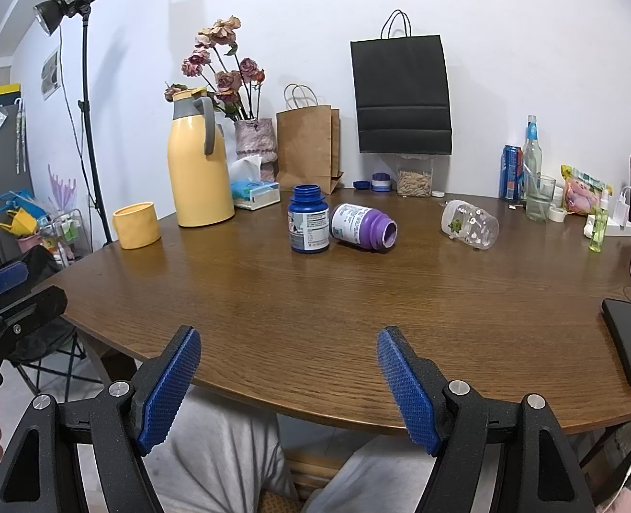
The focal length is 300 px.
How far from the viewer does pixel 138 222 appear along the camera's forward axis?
0.503m

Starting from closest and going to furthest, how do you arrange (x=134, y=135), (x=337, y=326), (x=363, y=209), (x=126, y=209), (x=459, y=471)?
1. (x=459, y=471)
2. (x=337, y=326)
3. (x=363, y=209)
4. (x=126, y=209)
5. (x=134, y=135)

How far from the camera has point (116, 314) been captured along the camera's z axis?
30.6 centimetres

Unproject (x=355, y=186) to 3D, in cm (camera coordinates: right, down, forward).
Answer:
(12.5, -21.5, 88.3)

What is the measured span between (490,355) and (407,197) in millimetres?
615

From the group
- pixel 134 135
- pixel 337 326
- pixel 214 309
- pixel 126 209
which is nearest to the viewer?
pixel 337 326

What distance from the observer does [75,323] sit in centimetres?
28.9

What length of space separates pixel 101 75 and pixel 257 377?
1675 mm

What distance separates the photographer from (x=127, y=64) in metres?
0.949

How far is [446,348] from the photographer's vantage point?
24.3 centimetres

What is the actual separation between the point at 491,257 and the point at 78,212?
2.114 meters

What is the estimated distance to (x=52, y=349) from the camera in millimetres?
1007

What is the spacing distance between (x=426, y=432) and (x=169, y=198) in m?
1.343

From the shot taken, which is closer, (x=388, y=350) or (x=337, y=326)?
(x=388, y=350)

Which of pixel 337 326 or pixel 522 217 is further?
pixel 522 217

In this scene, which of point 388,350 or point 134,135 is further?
point 134,135

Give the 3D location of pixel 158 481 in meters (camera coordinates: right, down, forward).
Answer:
(-0.163, 0.250, 0.216)

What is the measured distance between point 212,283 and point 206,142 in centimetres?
31.6

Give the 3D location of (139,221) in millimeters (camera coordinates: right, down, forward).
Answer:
(-345, -69, 503)

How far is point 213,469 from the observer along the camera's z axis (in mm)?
262

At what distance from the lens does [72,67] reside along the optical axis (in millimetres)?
1027

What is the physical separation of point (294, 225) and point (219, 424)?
0.989 feet

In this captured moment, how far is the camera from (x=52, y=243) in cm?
132.8
